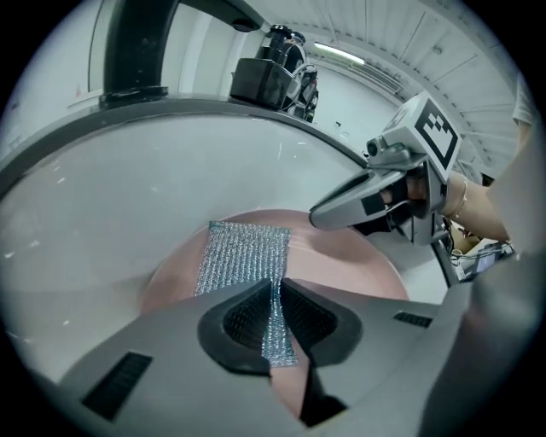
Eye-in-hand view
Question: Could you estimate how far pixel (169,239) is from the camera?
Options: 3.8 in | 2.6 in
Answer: 3.8 in

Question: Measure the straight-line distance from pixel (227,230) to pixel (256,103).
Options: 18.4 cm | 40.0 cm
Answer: 18.4 cm

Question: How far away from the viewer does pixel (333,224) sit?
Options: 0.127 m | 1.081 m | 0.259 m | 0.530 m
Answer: 0.127 m

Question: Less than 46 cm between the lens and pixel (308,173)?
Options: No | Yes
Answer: Yes

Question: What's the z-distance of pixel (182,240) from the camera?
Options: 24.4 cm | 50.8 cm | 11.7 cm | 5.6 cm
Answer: 11.7 cm

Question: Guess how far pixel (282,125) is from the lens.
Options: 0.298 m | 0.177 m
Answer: 0.177 m

